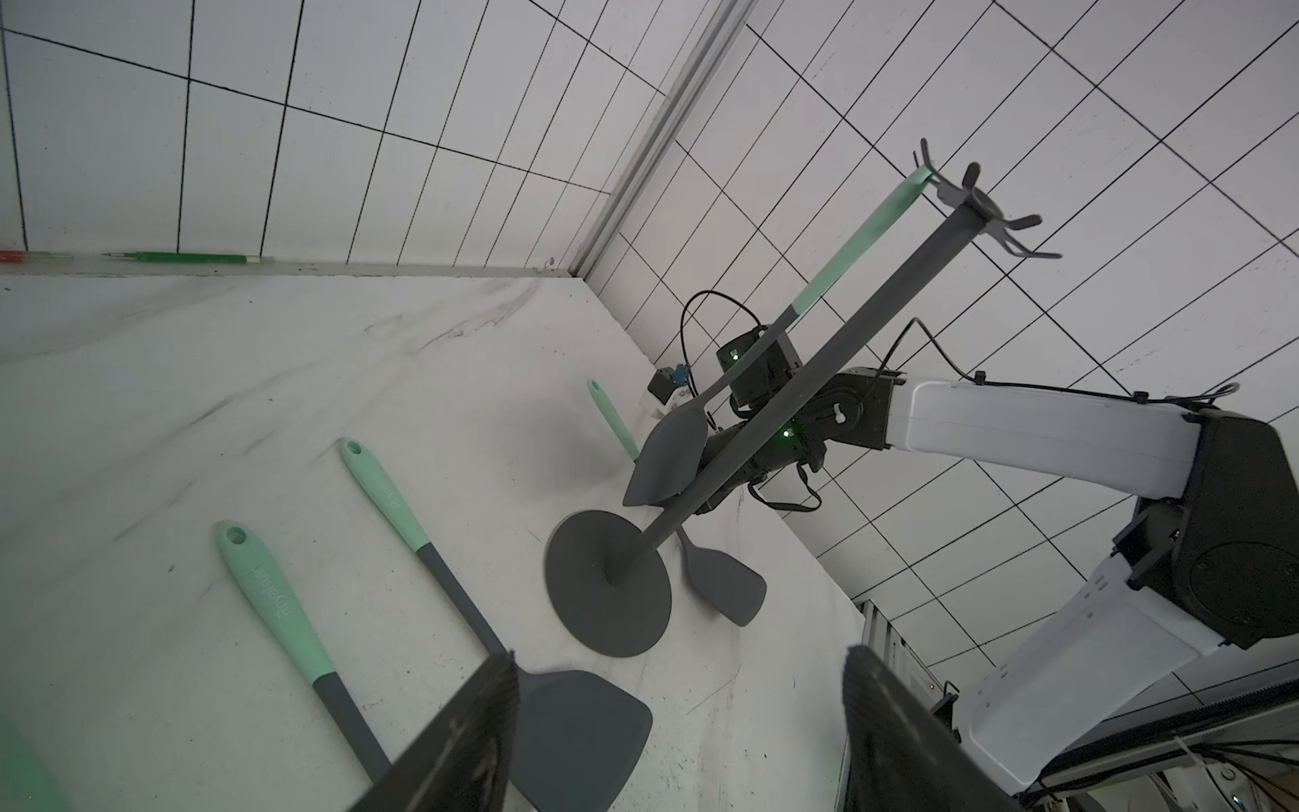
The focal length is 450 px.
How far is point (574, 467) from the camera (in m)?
0.509
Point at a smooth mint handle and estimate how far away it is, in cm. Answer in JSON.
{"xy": [250, 562], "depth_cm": 27.8}
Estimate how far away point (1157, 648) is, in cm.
30.9
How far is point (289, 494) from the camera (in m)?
0.317
